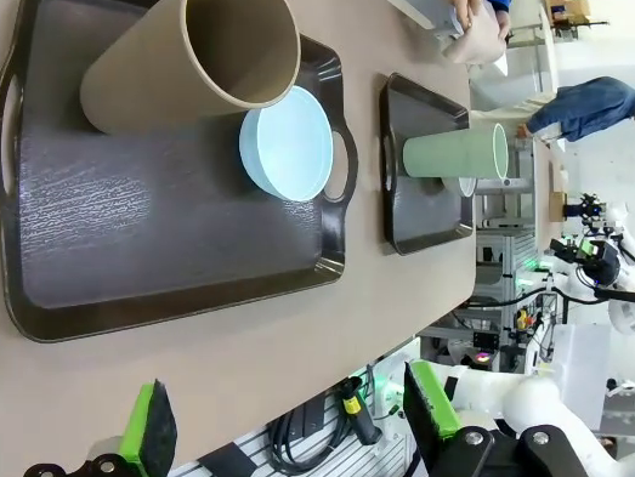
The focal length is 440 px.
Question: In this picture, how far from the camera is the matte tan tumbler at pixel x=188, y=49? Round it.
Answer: 7 in

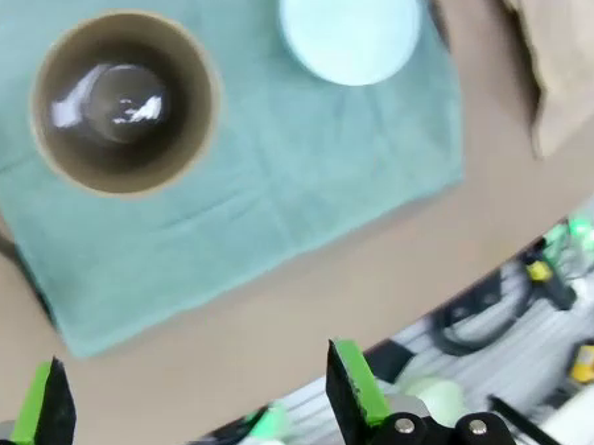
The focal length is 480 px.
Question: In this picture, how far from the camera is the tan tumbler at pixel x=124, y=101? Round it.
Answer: 13 in

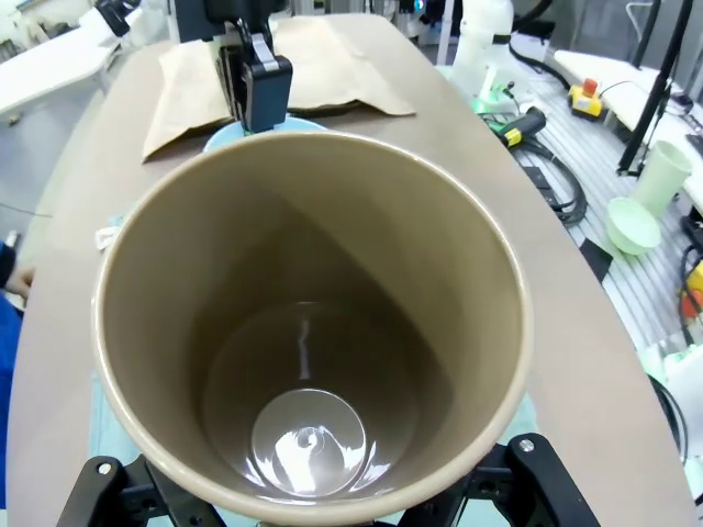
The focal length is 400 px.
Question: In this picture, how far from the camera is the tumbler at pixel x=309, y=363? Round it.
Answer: 7 in

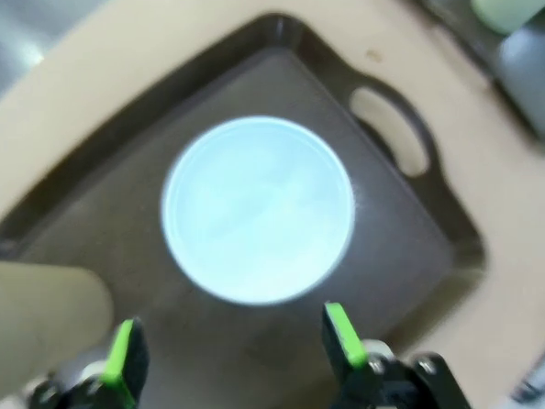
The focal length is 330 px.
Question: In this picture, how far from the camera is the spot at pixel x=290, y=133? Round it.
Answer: 8 in

